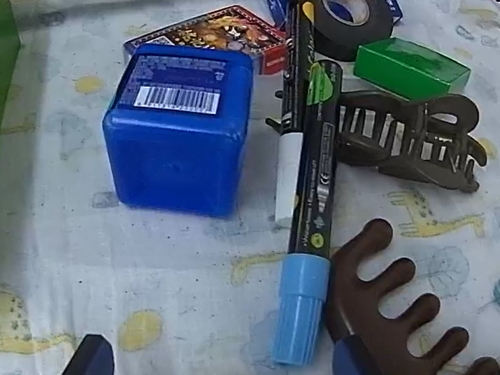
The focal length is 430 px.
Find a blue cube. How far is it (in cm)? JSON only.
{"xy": [179, 126], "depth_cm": 14.4}
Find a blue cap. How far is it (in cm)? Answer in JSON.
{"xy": [301, 307], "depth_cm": 14.9}
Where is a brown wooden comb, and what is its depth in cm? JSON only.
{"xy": [403, 322], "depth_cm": 15.6}
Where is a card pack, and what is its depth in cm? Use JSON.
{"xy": [221, 31], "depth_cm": 23.7}
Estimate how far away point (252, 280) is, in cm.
17.1
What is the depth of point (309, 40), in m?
0.20
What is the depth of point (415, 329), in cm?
15.9
